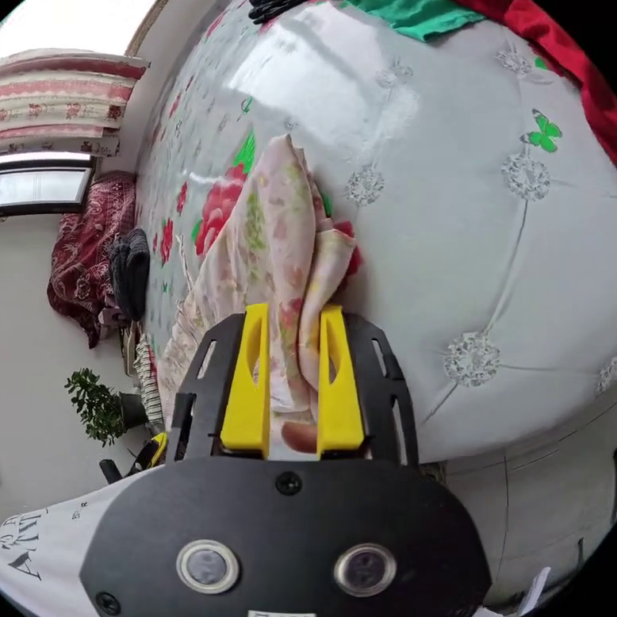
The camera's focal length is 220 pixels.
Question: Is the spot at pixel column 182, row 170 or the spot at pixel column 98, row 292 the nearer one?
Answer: the spot at pixel column 182, row 170

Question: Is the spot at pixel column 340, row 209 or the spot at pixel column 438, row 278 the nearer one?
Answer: the spot at pixel column 438, row 278

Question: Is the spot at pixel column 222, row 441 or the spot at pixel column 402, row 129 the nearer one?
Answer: the spot at pixel column 222, row 441

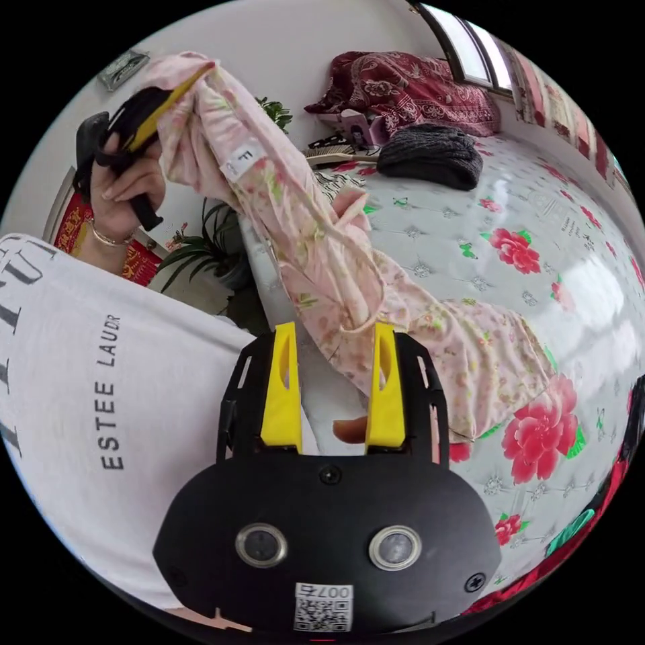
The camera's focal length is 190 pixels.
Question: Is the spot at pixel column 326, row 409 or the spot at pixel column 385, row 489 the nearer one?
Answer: the spot at pixel column 385, row 489

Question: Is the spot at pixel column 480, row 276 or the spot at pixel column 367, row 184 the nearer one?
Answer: the spot at pixel column 480, row 276

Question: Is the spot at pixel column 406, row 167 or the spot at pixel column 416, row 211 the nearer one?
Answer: the spot at pixel column 416, row 211

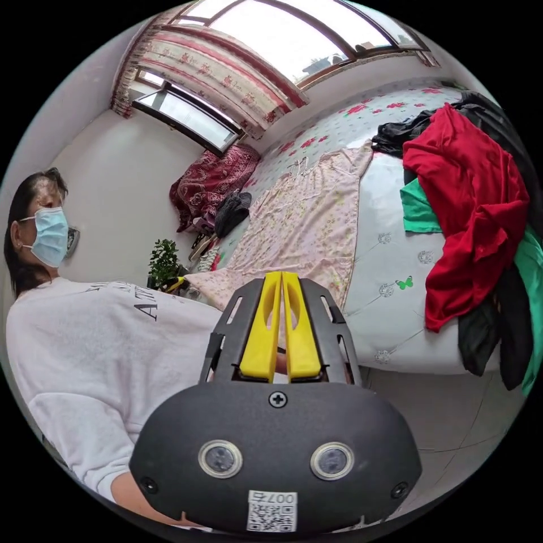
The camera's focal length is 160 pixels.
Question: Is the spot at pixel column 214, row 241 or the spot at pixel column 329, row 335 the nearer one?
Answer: the spot at pixel column 329, row 335

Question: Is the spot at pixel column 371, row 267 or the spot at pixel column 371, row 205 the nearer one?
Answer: the spot at pixel column 371, row 267

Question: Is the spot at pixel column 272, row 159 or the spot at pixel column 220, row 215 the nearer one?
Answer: the spot at pixel column 220, row 215

